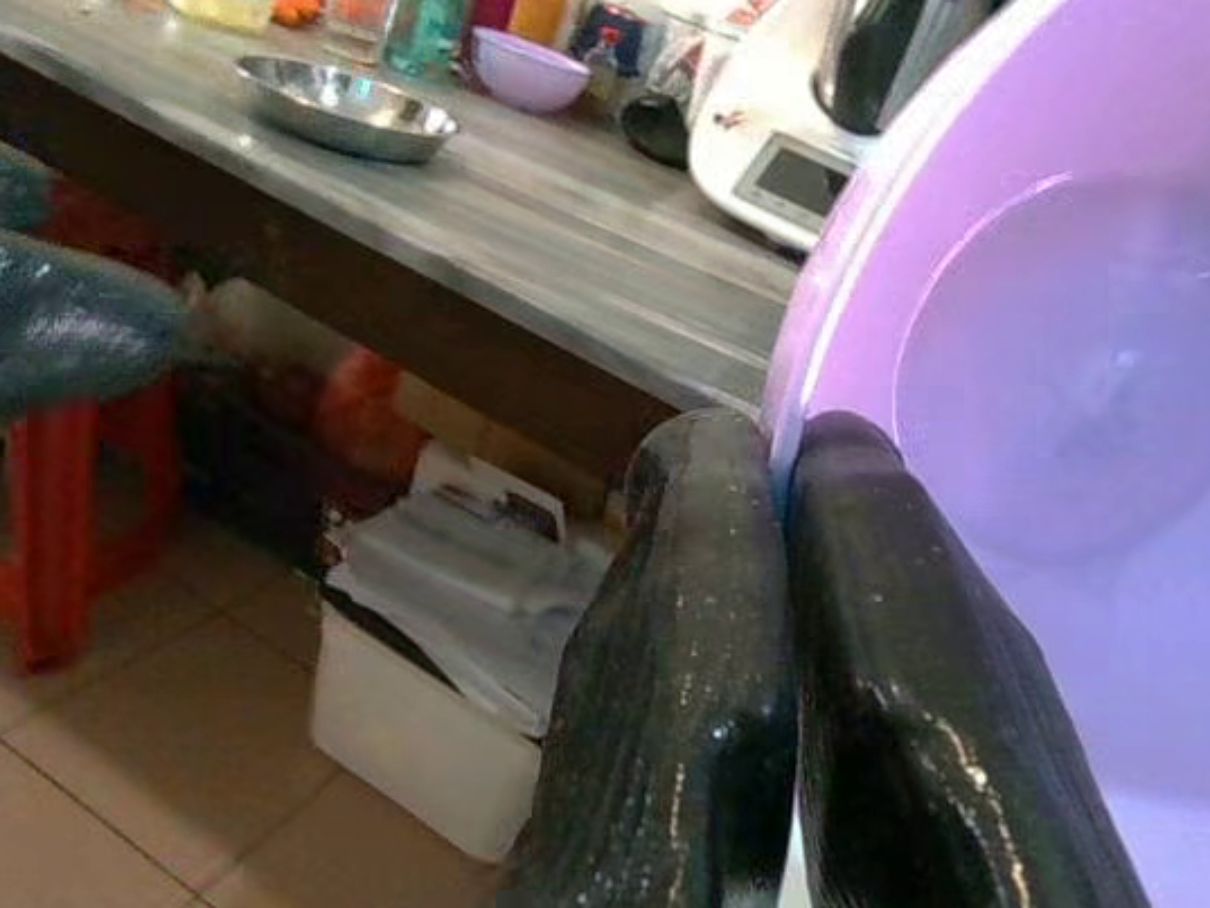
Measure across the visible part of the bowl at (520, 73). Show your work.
Actual size ≈ 11.1 cm
Edge pixels: (474, 55), (577, 95)
Apparent size = √((577 − 474)² + (95 − 55)²) = 110 px
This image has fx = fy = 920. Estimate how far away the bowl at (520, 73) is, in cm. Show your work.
Distance from the camera = focal length × actual size / apparent size = 920 × 11.1 / 110 = 92.8 cm
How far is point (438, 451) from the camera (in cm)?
101.8
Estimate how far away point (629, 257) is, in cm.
58.9
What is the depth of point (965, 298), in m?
0.128
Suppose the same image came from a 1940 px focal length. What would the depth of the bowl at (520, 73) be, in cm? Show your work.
Distance from the camera = focal length × actual size / apparent size = 1940 × 11.1 / 110 = 195.8 cm
